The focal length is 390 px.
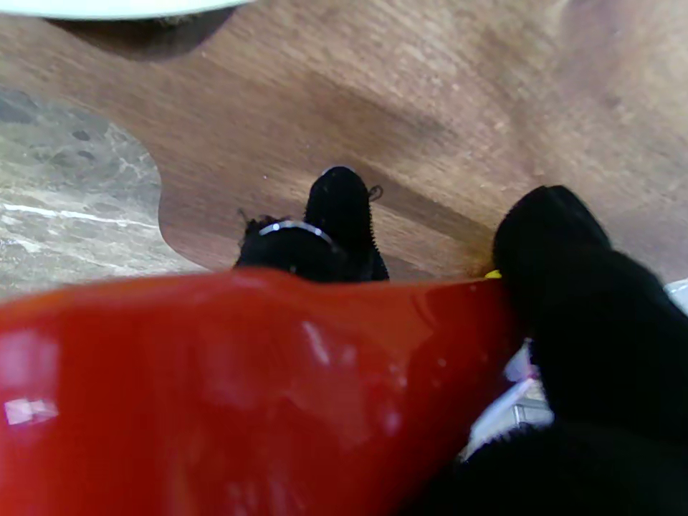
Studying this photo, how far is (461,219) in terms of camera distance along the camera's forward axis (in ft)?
0.583

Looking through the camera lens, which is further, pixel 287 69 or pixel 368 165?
pixel 368 165

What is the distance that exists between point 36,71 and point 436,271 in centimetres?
19.3

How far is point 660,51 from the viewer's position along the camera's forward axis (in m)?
0.105

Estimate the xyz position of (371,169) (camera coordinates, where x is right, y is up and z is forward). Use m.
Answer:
(0.010, 0.034, 0.150)

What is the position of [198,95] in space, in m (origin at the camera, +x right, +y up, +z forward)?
(-0.045, 0.050, 0.118)

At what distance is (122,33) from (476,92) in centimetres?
10.0

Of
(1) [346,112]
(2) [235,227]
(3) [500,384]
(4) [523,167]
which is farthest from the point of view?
(2) [235,227]

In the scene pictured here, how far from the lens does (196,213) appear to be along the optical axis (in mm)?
179

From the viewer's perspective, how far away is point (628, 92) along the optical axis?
4.60 inches

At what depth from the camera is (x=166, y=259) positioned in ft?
0.796

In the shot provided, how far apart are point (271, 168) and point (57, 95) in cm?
7.1

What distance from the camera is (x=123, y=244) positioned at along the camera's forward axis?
8.91 inches

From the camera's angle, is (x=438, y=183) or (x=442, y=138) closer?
(x=442, y=138)

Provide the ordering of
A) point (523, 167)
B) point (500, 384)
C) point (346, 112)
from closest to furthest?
point (500, 384)
point (346, 112)
point (523, 167)

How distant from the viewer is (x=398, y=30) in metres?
0.101

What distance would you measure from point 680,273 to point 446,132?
6.87 inches

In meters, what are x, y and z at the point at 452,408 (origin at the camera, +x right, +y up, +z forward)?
(0.018, -0.024, 0.065)

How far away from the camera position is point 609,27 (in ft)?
0.327

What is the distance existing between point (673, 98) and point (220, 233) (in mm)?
181

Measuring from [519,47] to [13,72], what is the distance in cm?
14.1

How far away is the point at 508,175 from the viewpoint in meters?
0.151

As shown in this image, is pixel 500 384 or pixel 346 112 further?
pixel 346 112
